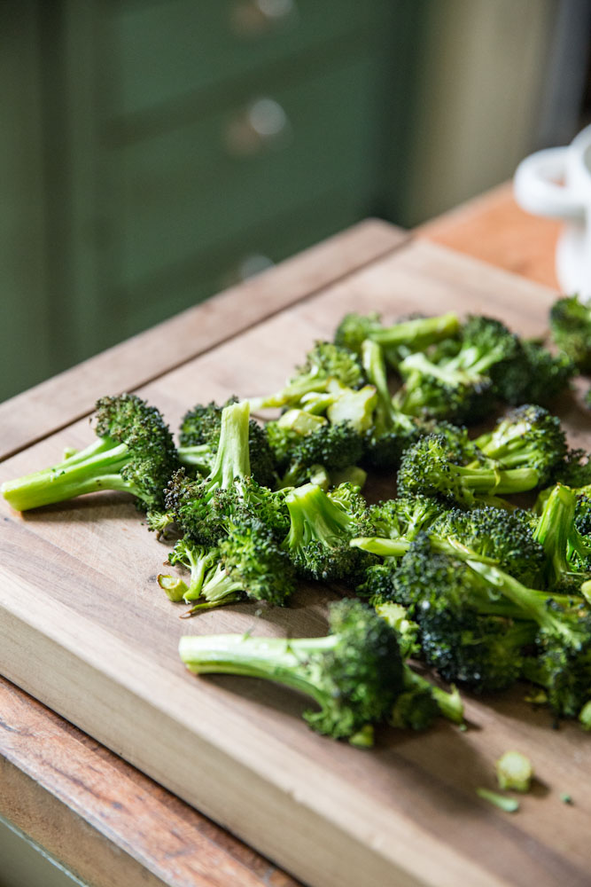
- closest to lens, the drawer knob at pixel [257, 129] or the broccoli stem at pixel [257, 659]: The broccoli stem
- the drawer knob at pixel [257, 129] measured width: 36 mm
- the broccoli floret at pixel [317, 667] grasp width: 45 mm
